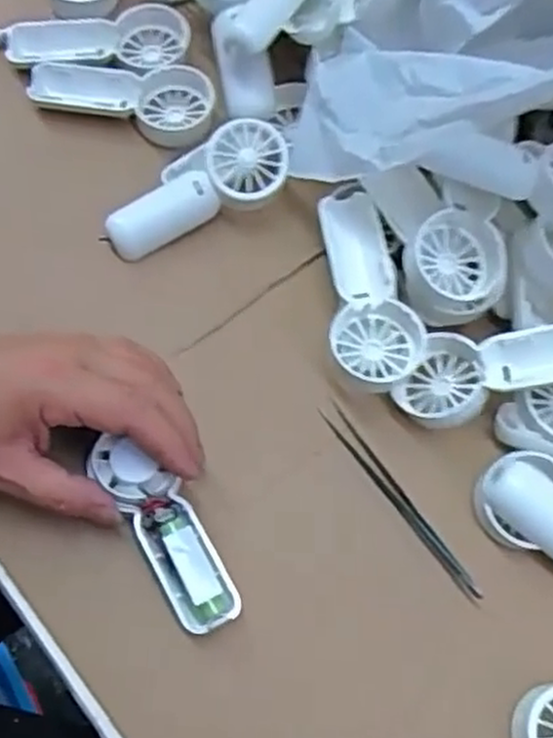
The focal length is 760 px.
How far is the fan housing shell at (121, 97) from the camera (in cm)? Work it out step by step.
Endpoints: (26, 90), (215, 96)
True size ≈ 11.6 cm
Size in pixels = √((215 - 26)² + (96 - 90)²) = 189 px
Depth = focal length × true size / size in pixels = 760 × 11.6 / 189 = 46.6 cm
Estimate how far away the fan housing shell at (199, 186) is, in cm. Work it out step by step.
Endpoints: (122, 259), (281, 132)
True size ≈ 11.8 cm
Size in pixels = √((281 - 122)² + (259 - 132)²) = 203 px
Depth = focal length × true size / size in pixels = 760 × 11.8 / 203 = 44.2 cm
